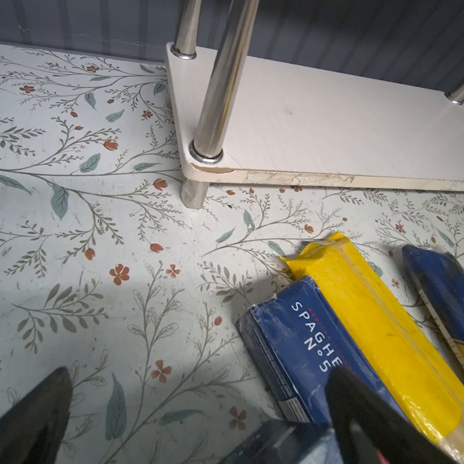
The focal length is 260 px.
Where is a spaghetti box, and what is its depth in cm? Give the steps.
Pixel: (297, 340)
Endpoints: (275, 397), (354, 343)
Apparent span = √((354 - 275)² + (397 - 343)²) = 96 px
True span ≈ 7.4 cm
Depth = focal length · true span / apparent span = 260 · 7.4 / 96 = 20.0 cm
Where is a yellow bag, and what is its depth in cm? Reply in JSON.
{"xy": [444, 413], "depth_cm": 19.3}
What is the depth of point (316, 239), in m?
0.294
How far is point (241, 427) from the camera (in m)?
0.184
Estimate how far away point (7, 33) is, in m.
0.381
